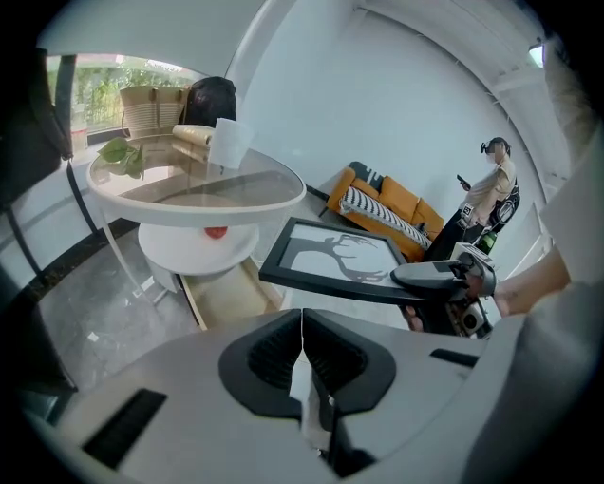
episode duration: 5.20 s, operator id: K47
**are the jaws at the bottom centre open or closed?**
They're closed, with the two black fingers together.

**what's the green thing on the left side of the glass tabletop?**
It's a bit of green leaf or leafy plant.

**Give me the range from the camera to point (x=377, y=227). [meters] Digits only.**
1.4

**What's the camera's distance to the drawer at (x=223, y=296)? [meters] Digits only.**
0.4

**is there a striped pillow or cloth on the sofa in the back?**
Yes, black and white stripes.

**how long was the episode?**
The episode was 5.20 s long.

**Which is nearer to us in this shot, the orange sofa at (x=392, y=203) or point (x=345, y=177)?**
point (x=345, y=177)

